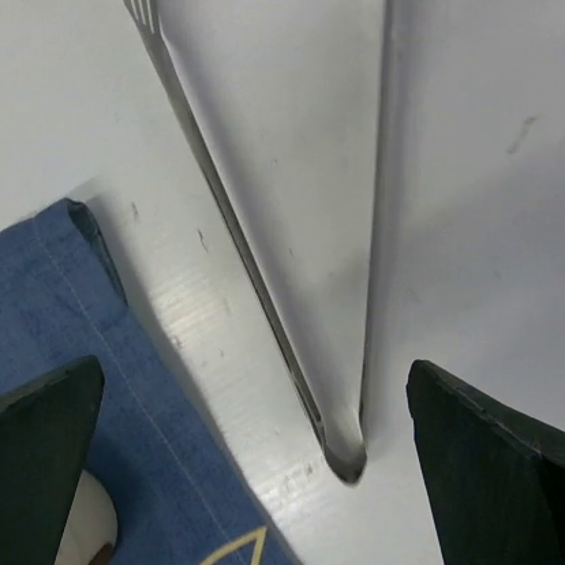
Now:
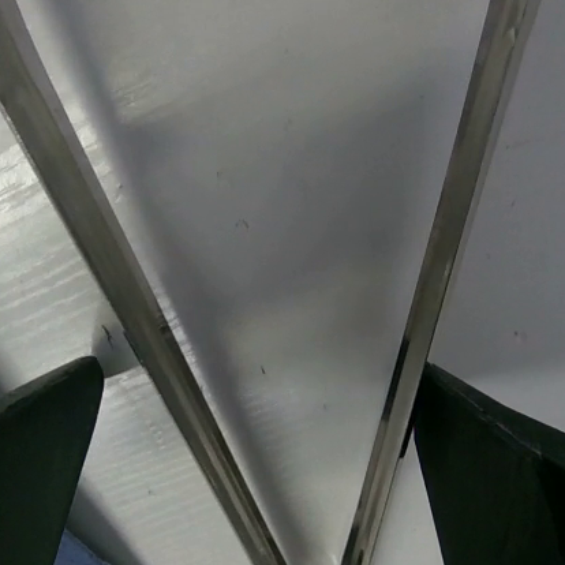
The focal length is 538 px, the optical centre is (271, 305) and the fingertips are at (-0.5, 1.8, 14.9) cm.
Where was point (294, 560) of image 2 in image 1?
[324, 412]
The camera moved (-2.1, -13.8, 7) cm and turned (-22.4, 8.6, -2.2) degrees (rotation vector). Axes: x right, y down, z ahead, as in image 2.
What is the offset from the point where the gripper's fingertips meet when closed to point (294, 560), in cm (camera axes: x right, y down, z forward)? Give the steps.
Same point in image 1: (324, 412)
Lens distortion: small
With the camera's turn undone = (324, 412) rotated by (22.4, -8.6, 2.2) degrees = (242, 199)
Parallax in y = 199 − 560 = -361 px
Pixels from centre = 199 − 305 = -106 px
Depth = (focal length × move down − pixels from centre × move ahead) ÷ parallax = (538 × (-13.8) − (-106) × 7) ÷ (-361) = (-7424.4 − (-742)) ÷ (-361) = -6682.4 ÷ (-361) = 18.5 cm
Right of the camera = (x − centre x) × depth ÷ focal length = (294 − 271) × 18.5 ÷ 538 = 0.8 cm
Down from the camera = (y − centre y) × depth ÷ focal length = (560 − 305) × 18.5 ÷ 538 = 8.8 cm
Offset = (right, down, depth) − fingertips = (0.8, 8.8, 18.5) − (-0.5, 1.8, 14.9) = (1.3, 7.0, 3.6) cm
Between the fingers? no
